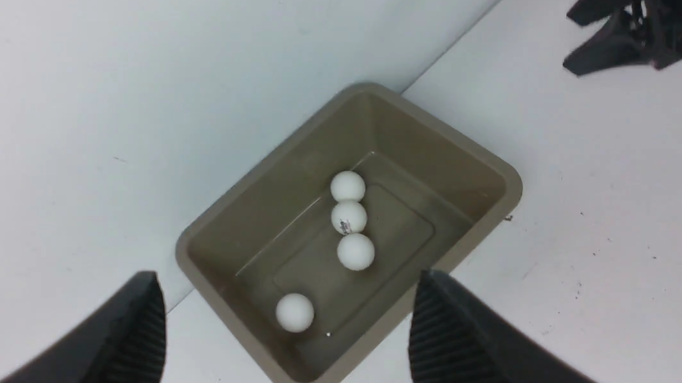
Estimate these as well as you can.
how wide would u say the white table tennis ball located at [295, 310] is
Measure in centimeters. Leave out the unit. 3.9
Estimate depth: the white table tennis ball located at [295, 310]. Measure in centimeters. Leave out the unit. 58.7
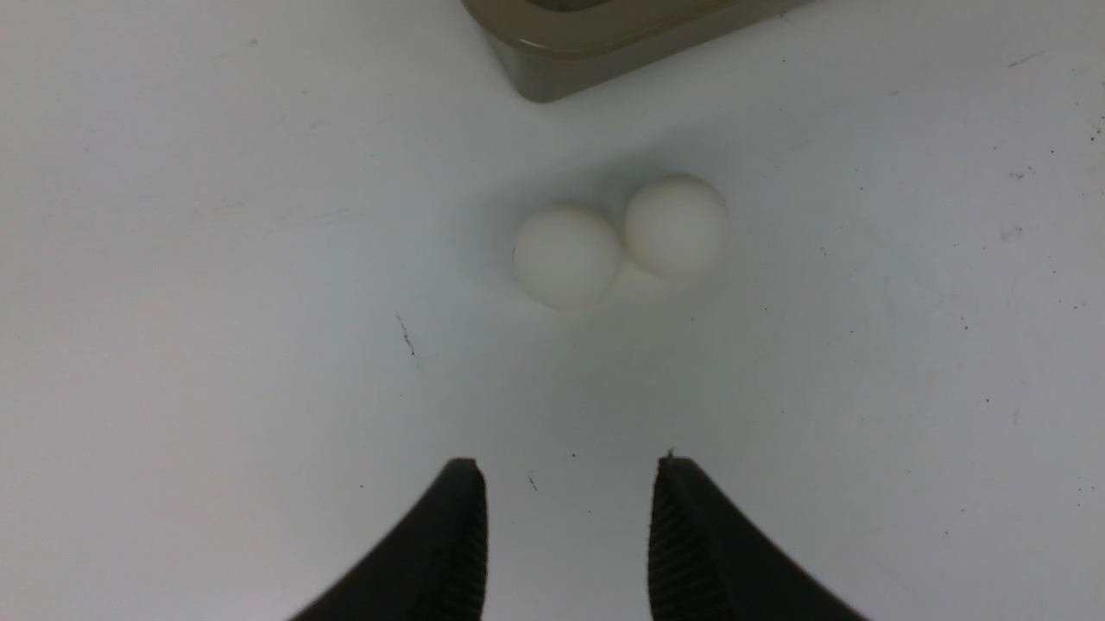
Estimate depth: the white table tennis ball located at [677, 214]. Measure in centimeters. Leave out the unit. 29.0
